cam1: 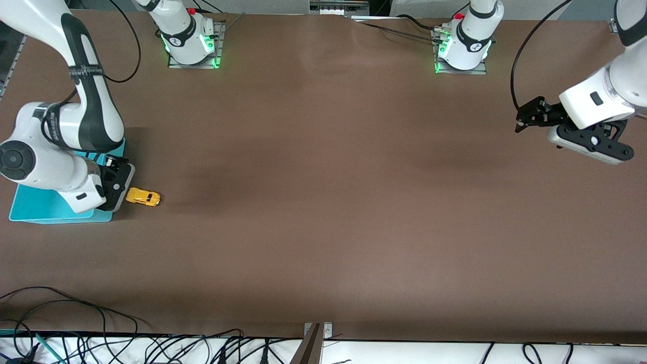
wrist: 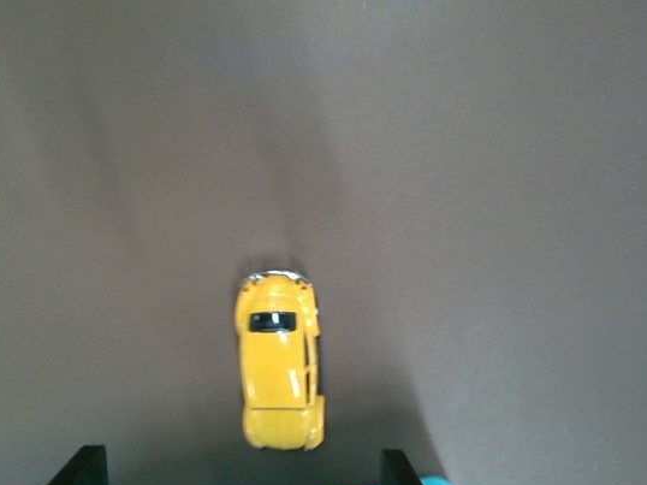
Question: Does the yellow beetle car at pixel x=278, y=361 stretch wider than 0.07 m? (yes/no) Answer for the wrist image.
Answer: no

